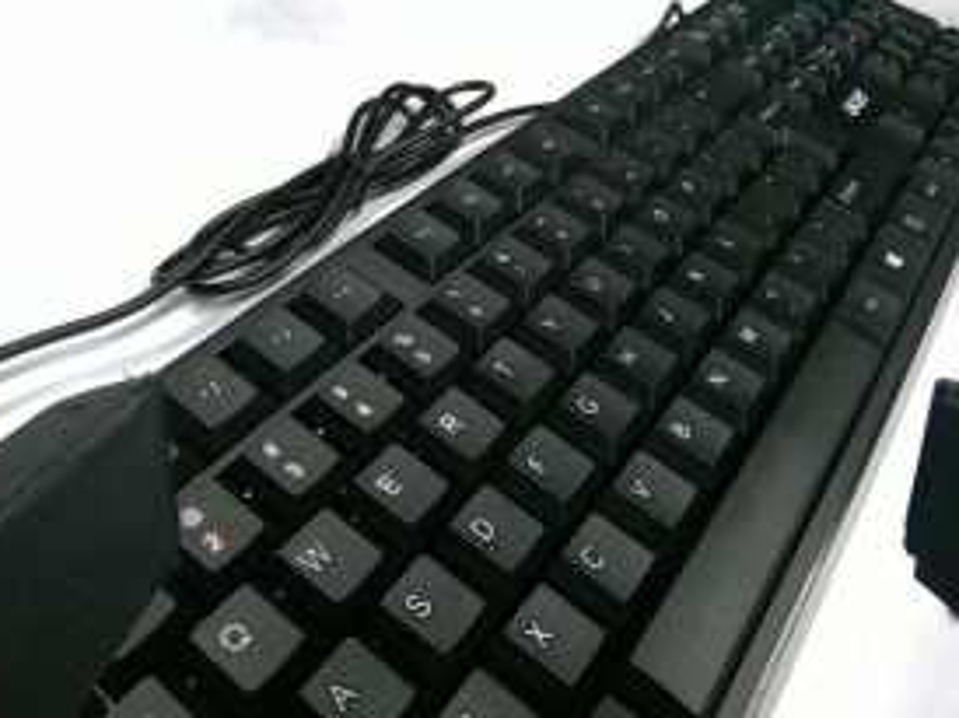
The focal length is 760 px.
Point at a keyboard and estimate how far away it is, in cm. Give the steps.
Pixel: (526, 432)
Edge pixels: (272, 294), (827, 545)
Size in the image = √((827 − 272)² + (545 − 294)²) = 609 px
Actual size ≈ 13.1 cm
Distance = focal length × actual size ÷ size in the image = 760 × 13.1 ÷ 609 = 16.3 cm
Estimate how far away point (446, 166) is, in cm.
24.6
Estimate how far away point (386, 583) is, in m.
0.13
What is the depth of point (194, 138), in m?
0.24
